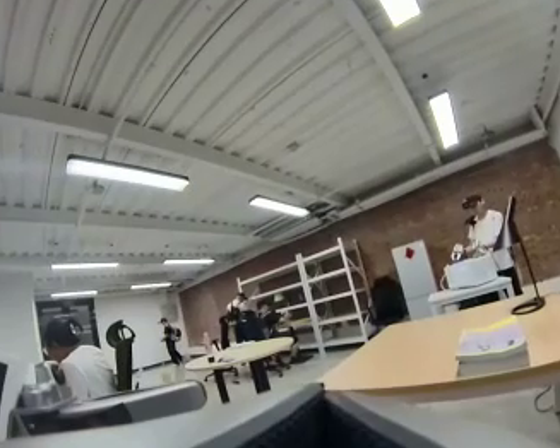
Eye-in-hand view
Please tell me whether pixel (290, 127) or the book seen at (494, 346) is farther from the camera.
pixel (290, 127)
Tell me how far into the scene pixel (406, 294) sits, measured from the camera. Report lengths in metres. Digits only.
3.60
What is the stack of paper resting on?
The stack is on the light wooden table.
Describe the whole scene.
This is a tilted view of a large workspace with a white corrugated ceiling and long bright light fixtures. Several people are around the room, some near tables and one standing by a white table on the right. White shelving stands near a brown brick wall, and a wooden table is in the foreground.
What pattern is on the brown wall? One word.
Brick
